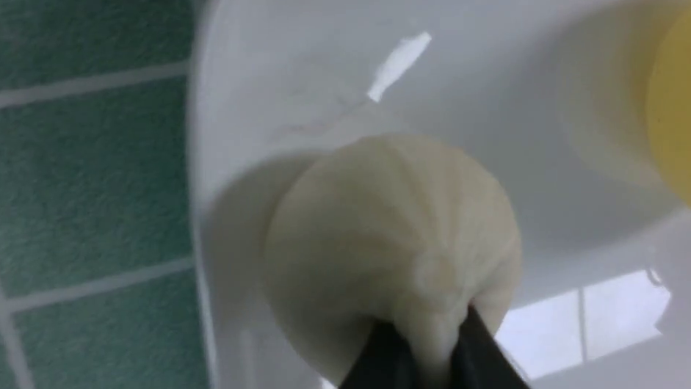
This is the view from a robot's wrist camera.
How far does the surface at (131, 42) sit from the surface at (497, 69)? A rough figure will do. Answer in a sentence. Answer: A straight line from the surface at (497, 69) to the surface at (131, 42) would be 74 millimetres long.
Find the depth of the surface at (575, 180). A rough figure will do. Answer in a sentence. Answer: The z-distance from the camera to the surface at (575, 180) is 152 millimetres.
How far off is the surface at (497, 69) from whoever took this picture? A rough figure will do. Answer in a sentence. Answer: The camera sees the surface at (497, 69) at a depth of 139 millimetres.
